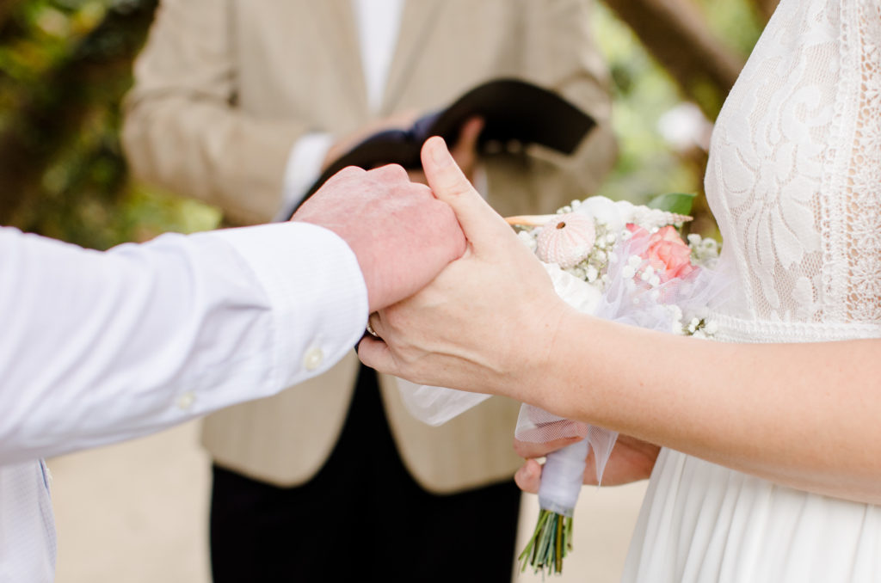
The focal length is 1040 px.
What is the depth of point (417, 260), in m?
0.661
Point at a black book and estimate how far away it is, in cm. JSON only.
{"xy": [498, 116], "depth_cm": 105.1}
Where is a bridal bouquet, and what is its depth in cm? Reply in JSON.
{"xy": [600, 287], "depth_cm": 74.8}
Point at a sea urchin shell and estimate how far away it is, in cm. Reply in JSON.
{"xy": [566, 240], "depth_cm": 73.8}
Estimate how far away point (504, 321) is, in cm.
67.7
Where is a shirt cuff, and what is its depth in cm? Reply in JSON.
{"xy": [305, 294], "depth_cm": 62.5}
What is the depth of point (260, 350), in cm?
62.0
